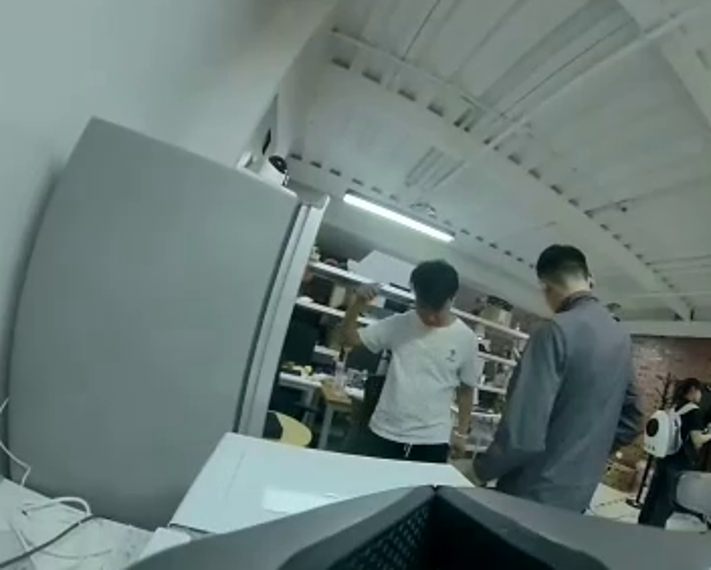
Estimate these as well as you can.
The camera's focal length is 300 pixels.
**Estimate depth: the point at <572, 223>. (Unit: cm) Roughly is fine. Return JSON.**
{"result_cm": 228}

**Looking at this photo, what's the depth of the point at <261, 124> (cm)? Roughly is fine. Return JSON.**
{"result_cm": 132}

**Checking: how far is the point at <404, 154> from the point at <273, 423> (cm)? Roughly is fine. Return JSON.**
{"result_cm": 237}

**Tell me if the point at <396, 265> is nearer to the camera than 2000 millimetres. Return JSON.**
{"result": false}

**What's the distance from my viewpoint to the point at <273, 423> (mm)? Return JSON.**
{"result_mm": 1312}

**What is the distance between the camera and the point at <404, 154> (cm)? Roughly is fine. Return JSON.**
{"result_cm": 266}

